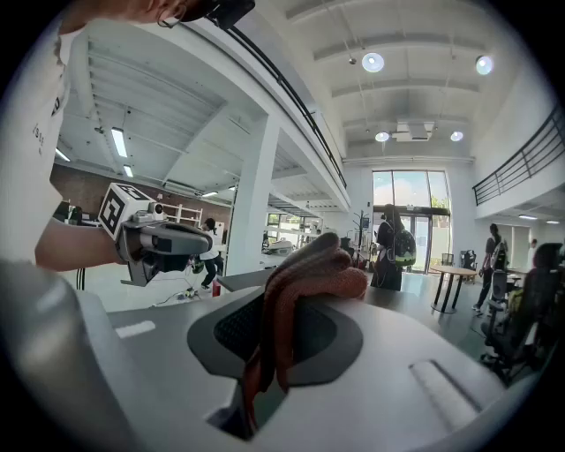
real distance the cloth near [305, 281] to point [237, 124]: 2.41m
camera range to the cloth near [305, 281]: 0.08m
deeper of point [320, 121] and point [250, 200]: Point [320, 121]
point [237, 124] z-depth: 1.78m
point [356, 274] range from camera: 0.08m
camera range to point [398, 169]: 4.67m
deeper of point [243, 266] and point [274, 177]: Point [274, 177]
